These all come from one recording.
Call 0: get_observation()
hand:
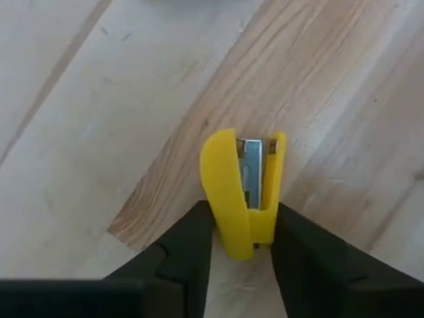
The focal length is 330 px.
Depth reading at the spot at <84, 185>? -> About 11.2 cm.
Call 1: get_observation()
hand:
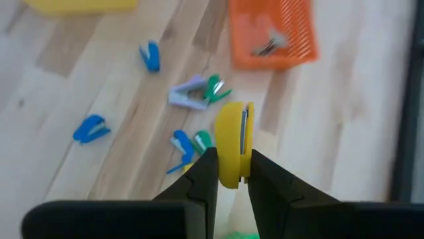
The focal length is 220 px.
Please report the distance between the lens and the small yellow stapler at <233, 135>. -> Roughly 9.3 cm.
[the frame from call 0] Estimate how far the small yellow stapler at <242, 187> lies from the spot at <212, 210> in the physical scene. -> About 1.1 cm apart.
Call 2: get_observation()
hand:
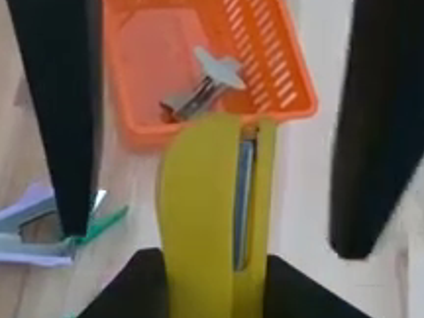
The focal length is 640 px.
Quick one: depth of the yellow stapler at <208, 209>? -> Somewhere near 9.4 cm.
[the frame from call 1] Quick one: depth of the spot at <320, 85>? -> The spot at <320, 85> sits about 34.1 cm away.
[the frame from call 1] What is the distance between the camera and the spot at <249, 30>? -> Maybe 34.0 cm.
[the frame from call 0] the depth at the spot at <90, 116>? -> Roughly 11.2 cm from the viewpoint.
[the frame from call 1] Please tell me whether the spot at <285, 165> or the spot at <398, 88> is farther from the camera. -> The spot at <398, 88>, by depth.
